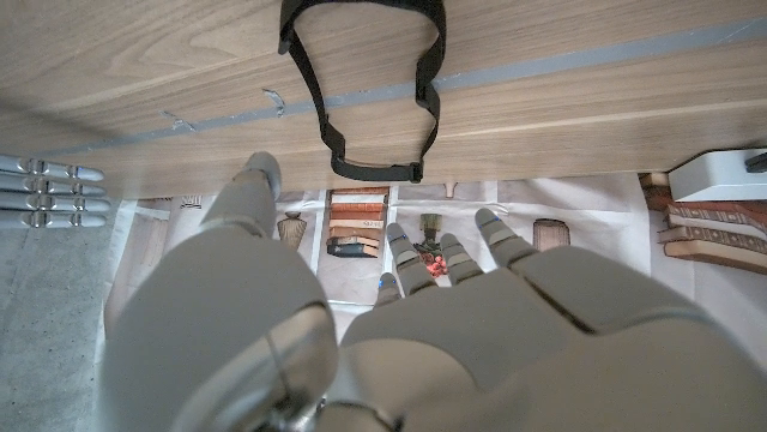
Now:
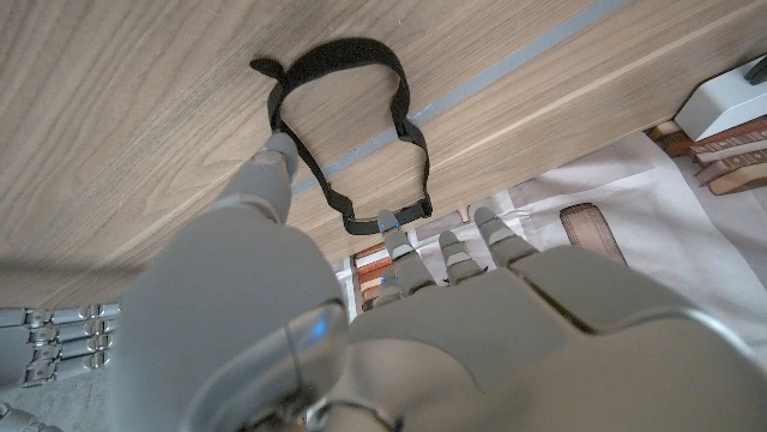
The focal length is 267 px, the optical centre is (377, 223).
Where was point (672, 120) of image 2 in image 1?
[666, 174]
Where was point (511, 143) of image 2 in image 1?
[520, 141]
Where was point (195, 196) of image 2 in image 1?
[174, 75]
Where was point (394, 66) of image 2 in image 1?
[437, 21]
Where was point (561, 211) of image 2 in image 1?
[536, 220]
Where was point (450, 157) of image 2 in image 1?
[458, 134]
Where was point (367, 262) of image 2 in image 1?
[344, 200]
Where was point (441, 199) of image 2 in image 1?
[433, 169]
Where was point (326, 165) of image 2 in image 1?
[330, 95]
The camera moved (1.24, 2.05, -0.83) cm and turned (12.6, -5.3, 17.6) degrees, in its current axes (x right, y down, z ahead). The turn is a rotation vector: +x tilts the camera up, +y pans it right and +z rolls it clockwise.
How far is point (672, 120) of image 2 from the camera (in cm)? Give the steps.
Same point in image 1: (666, 174)
Lens distortion: small, but non-square pixels can throw off triangulation
Depth by eye ≈ 39.9 cm
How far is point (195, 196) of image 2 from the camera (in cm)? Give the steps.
Same point in image 1: (174, 75)
Lens distortion: small, but non-square pixels can throw off triangulation
Depth by eye ≈ 32.3 cm
